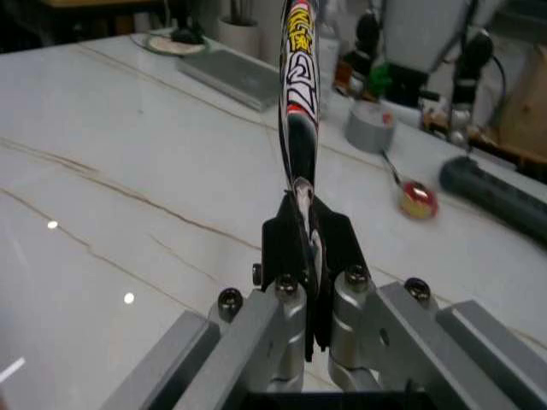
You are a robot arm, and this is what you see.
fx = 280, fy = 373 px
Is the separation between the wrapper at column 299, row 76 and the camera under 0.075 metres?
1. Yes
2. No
2
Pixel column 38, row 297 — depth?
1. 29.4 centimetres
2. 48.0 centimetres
1
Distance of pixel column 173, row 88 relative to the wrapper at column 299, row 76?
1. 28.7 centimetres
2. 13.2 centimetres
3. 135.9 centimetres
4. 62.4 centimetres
4
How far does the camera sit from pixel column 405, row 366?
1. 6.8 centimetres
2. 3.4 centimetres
1
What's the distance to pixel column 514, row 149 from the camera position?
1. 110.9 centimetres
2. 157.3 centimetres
2
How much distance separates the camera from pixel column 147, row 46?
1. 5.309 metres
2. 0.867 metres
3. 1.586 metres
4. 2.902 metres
2
